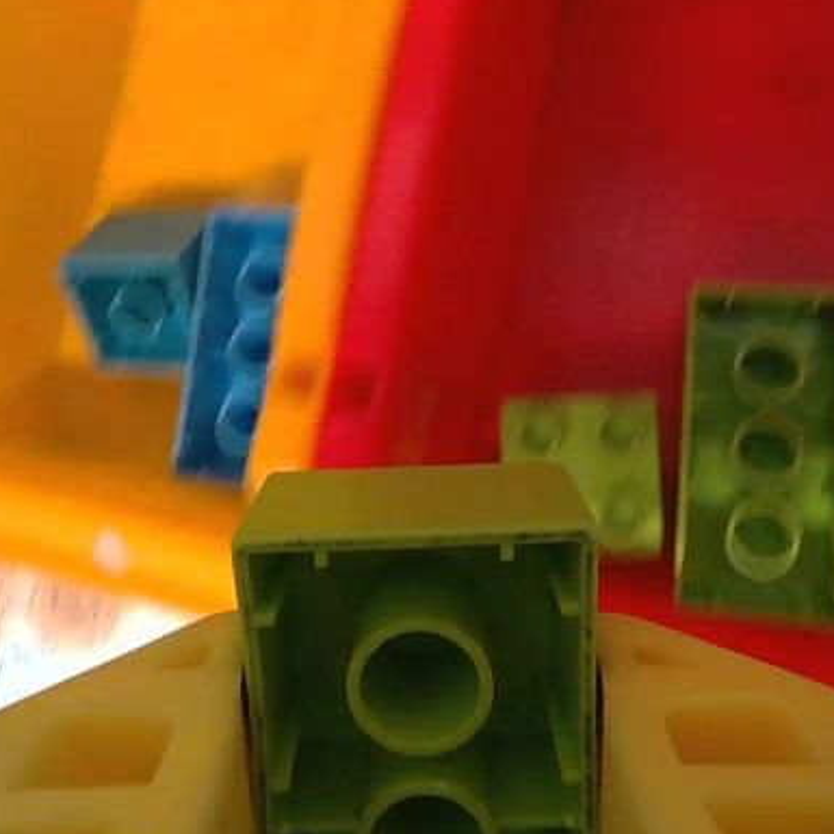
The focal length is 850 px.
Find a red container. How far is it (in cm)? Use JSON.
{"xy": [787, 48], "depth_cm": 18.9}
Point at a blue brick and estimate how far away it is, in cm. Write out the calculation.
Location: (243, 239)
Endpoints: (208, 477), (251, 210)
Apparent size = √((251 - 208)² + (477 - 210)²) = 270 px
Physical size ≈ 6.2 cm
Distance from the camera = focal length × physical size / apparent size = 850 × 6.2 / 270 = 19.5 cm
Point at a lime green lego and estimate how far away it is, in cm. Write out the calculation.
Location: (417, 601)
Endpoints: (249, 662), (595, 659)
Apparent size = √((595 - 249)² + (662 - 659)²) = 346 px
Physical size ≈ 2.9 cm
Distance from the camera = focal length × physical size / apparent size = 850 × 2.9 / 346 = 7.1 cm
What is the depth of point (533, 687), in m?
0.08
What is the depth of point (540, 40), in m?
0.18
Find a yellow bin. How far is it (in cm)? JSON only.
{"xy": [109, 11], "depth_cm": 22.7}
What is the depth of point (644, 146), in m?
0.20
